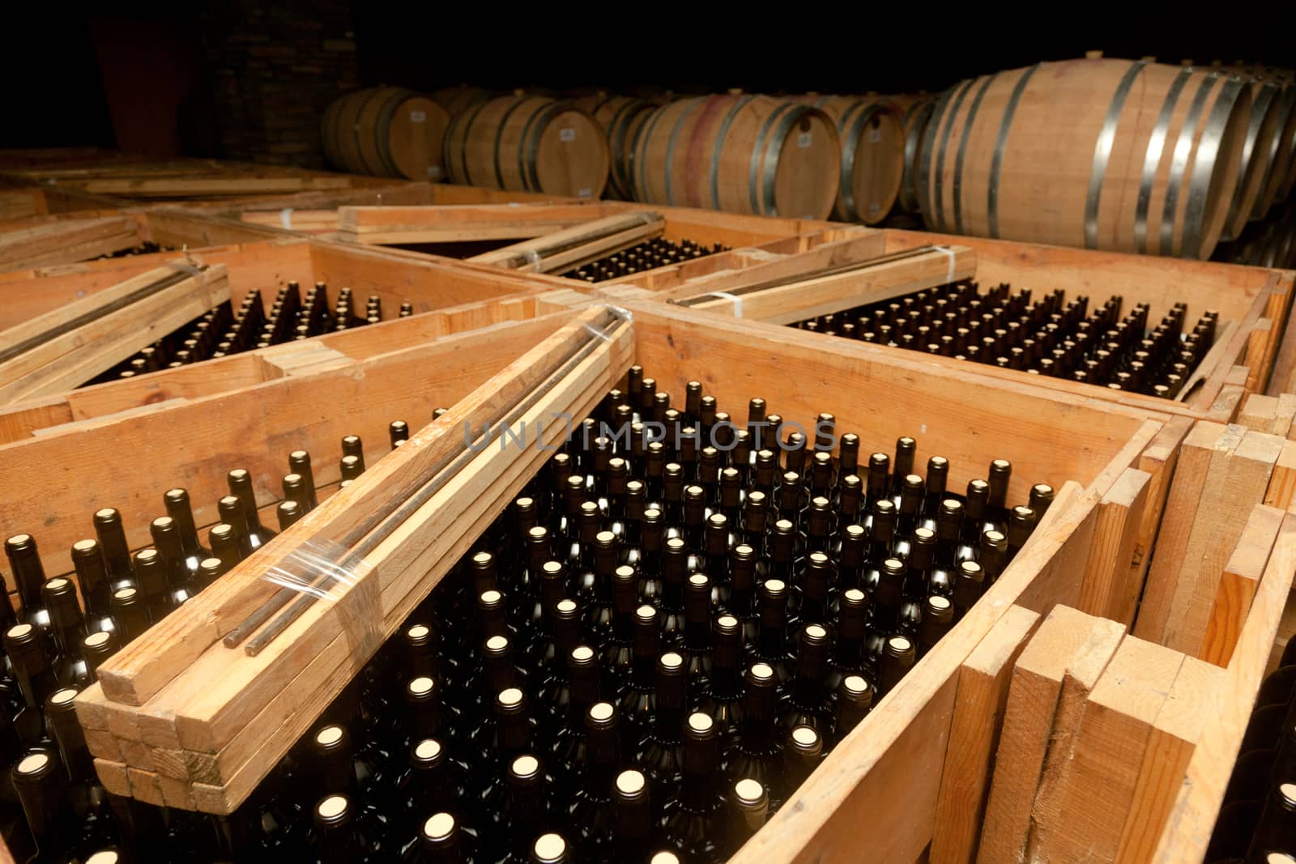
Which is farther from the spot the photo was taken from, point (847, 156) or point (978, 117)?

point (847, 156)

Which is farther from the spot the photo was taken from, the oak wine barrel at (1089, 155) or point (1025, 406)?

oak wine barrel at (1089, 155)

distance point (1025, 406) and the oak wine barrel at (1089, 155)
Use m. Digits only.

1.66

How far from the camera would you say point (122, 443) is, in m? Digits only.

1.26

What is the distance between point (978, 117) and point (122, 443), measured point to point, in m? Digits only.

2.69

